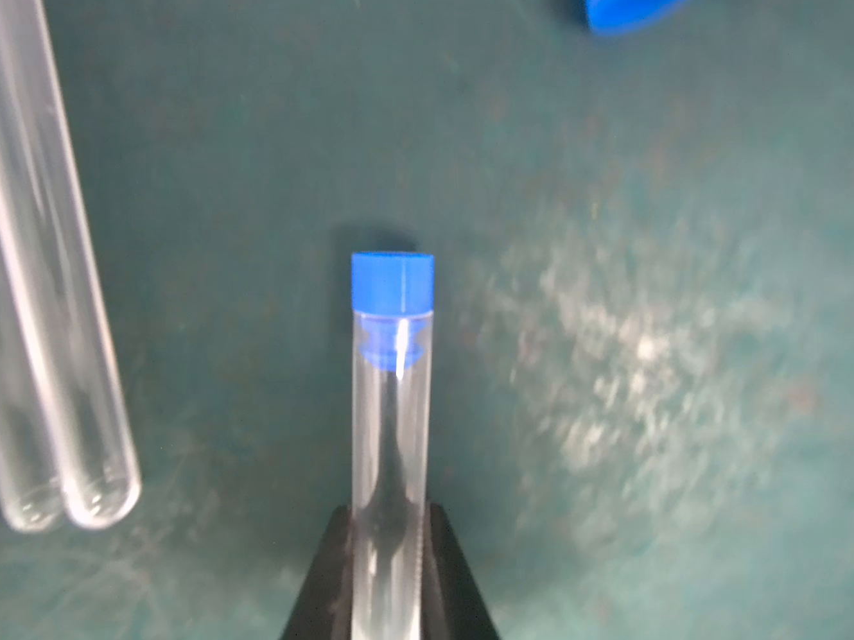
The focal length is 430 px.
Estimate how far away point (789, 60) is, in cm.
7.7
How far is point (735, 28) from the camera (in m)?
0.077
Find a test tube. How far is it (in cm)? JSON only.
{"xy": [394, 278], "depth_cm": 7.6}
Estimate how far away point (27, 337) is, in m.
0.093
